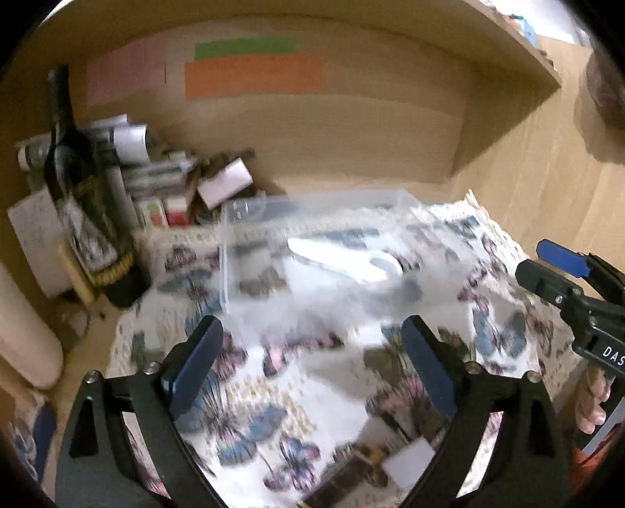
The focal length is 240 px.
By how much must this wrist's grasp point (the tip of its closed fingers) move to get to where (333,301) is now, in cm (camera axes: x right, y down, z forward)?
(1.7, 0.4, 5.9)

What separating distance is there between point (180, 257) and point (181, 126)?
19.7cm

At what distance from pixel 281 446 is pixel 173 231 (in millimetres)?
269

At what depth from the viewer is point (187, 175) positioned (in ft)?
0.813

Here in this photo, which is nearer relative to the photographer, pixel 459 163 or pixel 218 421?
pixel 218 421

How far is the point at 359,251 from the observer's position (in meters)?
0.335

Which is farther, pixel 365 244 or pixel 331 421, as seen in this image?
pixel 365 244

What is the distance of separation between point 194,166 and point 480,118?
51.3cm

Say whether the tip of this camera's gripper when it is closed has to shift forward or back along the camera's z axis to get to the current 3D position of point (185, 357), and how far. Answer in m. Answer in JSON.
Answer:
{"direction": "back", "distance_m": 0.056}

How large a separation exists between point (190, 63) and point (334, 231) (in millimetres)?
341

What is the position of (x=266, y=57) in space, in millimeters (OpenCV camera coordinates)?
(-66, -279, 254)

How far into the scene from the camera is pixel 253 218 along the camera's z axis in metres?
0.304

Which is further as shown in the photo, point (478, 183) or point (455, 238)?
point (478, 183)

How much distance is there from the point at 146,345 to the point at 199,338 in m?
0.174

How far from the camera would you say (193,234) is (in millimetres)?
285

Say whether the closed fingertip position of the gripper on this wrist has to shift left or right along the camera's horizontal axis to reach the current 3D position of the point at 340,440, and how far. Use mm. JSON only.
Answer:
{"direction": "right", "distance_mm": 22}

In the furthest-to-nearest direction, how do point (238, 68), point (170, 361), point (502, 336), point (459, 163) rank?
1. point (459, 163)
2. point (238, 68)
3. point (502, 336)
4. point (170, 361)

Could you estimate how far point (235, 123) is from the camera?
310 mm

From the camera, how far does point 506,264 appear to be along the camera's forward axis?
32.7cm

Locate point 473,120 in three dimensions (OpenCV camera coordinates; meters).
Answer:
(0.329, -0.271, 0.353)

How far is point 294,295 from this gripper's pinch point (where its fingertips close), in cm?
4.5

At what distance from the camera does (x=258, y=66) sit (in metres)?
0.261

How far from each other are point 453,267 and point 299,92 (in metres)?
0.316

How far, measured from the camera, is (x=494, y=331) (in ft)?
0.740

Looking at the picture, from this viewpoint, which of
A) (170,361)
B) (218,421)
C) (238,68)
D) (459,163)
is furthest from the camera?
(459,163)

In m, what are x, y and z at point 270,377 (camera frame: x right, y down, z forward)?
(-0.037, 0.110, 0.188)

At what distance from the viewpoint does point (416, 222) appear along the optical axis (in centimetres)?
31.4
